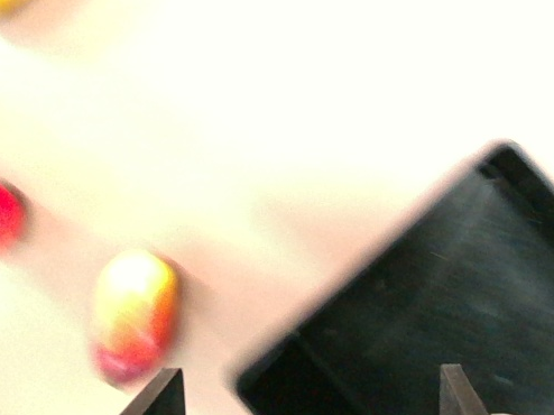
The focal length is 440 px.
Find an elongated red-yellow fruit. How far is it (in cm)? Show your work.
Position in the image: (138, 285)
Endpoints: (136, 250), (136, 377)
Size in the image = 377 − 250 = 127 px
Physical size ≈ 11.3 cm
Distance from the camera = focal length × physical size ÷ size in the image = 440 × 11.3 ÷ 127 = 39.1 cm
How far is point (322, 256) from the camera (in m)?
0.377
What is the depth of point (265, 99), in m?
0.368
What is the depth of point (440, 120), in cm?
34.5
